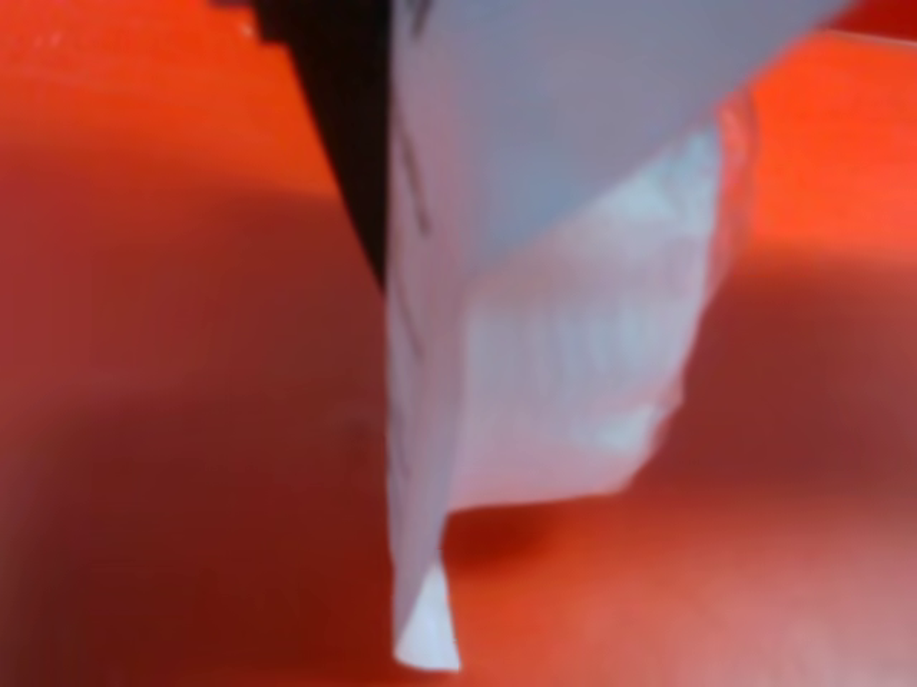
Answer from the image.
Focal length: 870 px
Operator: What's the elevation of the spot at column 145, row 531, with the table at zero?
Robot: 0.0 centimeters
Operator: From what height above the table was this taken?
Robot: 10.2 centimeters
